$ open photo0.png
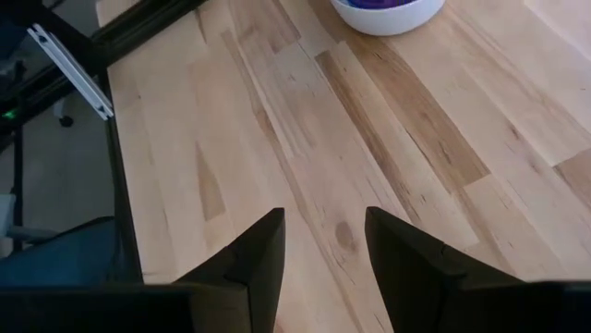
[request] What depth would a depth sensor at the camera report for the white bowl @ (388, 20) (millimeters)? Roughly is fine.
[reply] 327 millimetres
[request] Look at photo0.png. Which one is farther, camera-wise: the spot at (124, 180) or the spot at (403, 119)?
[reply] The spot at (124, 180)
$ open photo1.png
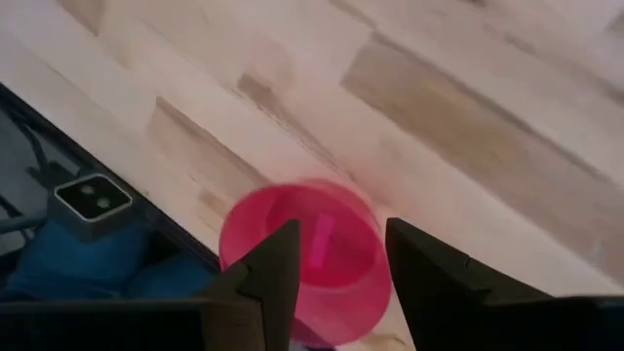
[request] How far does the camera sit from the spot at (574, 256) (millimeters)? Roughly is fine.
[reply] 201 millimetres
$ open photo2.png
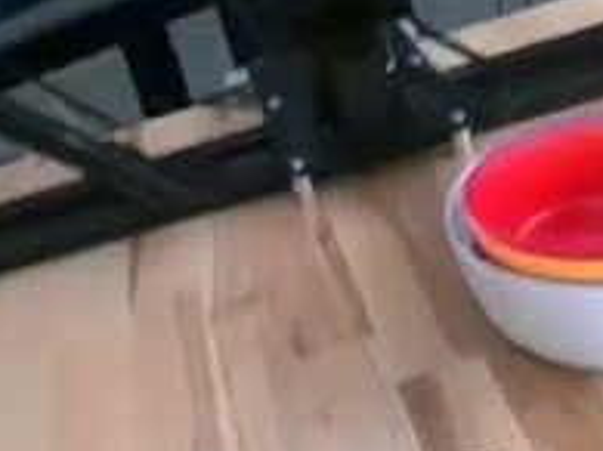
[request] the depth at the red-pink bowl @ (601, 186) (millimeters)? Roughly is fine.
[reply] 506 millimetres
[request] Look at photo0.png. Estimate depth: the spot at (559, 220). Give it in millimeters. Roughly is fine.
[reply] 257 millimetres
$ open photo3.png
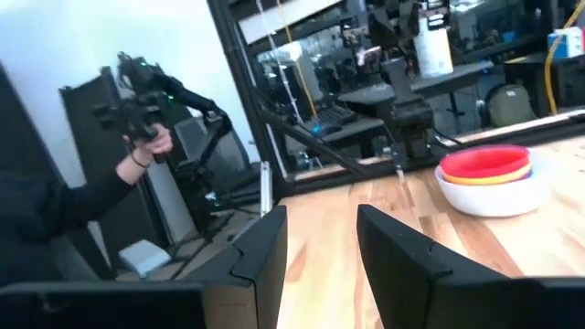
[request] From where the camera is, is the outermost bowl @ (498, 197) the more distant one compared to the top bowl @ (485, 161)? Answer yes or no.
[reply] No
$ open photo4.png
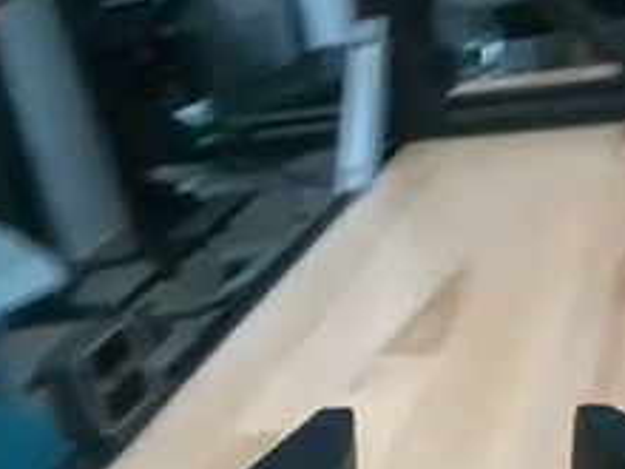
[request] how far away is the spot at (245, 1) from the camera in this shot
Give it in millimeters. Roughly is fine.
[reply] 2576 millimetres
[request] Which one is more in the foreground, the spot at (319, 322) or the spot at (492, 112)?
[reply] The spot at (319, 322)
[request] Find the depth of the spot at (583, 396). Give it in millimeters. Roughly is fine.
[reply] 398 millimetres
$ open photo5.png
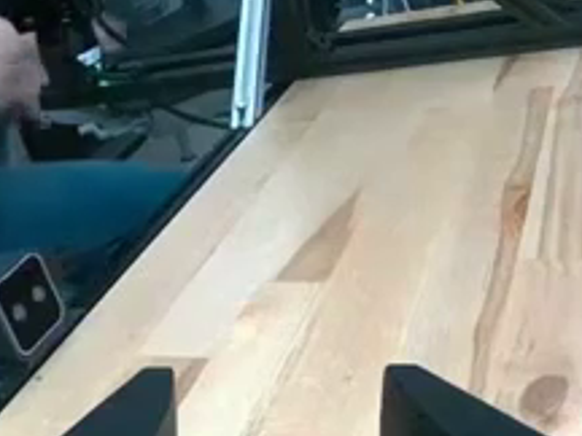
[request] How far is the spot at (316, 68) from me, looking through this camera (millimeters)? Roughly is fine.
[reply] 802 millimetres
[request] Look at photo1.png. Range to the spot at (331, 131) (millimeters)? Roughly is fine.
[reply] 223 millimetres
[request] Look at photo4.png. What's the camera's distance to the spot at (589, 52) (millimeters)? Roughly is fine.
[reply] 729 millimetres
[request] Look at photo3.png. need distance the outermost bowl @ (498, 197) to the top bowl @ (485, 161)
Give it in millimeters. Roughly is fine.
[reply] 107 millimetres
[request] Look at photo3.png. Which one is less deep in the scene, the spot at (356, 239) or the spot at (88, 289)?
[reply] The spot at (88, 289)
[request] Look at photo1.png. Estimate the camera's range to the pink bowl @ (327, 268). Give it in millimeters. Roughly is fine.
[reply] 254 millimetres
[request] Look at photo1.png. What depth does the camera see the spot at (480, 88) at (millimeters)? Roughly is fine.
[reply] 188 millimetres
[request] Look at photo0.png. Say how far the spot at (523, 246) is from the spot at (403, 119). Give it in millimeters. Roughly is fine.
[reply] 163 millimetres
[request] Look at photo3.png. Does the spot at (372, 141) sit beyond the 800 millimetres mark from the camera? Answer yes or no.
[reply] Yes
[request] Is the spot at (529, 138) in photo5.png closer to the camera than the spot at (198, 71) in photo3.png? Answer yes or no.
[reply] Yes
